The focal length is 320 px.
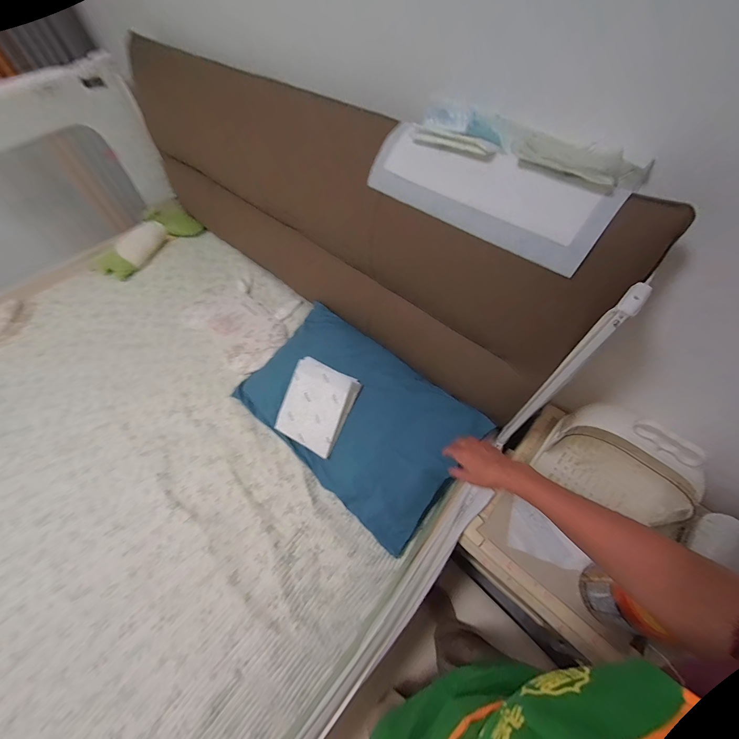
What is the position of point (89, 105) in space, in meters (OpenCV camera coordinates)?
(-0.992, -0.936, 1.132)

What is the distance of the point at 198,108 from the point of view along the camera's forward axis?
37.21 inches

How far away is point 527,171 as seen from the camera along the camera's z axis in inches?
20.70

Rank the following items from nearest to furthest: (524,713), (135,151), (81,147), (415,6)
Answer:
(524,713), (415,6), (135,151), (81,147)

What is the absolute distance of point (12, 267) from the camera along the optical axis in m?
1.719

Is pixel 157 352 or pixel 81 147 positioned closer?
pixel 157 352

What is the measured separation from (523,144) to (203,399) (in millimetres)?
1014

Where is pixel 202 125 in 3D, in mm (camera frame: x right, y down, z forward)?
(-508, -741, 971)

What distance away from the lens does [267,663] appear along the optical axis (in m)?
0.668

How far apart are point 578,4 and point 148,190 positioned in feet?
5.190

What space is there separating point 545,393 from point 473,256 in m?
0.371

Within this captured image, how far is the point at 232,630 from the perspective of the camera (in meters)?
0.689

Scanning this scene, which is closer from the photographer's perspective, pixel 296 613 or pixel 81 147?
pixel 296 613

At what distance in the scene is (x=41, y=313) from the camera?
45.68 inches

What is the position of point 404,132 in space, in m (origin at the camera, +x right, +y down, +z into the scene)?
(0.067, -0.448, 0.603)

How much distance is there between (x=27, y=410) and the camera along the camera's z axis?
993 mm

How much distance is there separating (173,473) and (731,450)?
54.09 inches

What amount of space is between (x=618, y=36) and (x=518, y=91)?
26.1cm

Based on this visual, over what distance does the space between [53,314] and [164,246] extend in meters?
0.464

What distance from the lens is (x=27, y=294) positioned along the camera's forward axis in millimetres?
1202

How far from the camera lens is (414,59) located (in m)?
0.765

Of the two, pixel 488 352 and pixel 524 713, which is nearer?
pixel 524 713

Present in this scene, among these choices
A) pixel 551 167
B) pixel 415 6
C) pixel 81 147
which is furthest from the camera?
pixel 81 147
